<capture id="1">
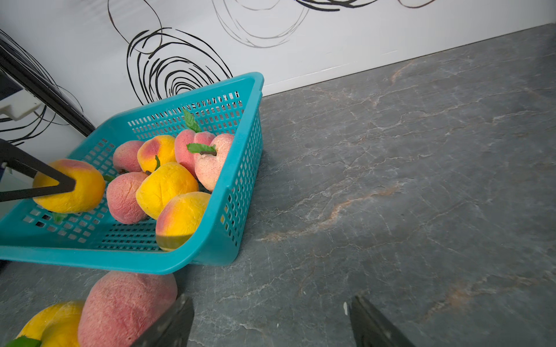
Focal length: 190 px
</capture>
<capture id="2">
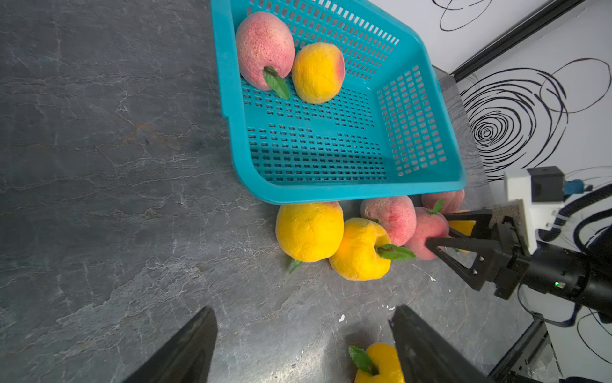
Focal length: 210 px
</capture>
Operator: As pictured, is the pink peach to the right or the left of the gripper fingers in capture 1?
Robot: left
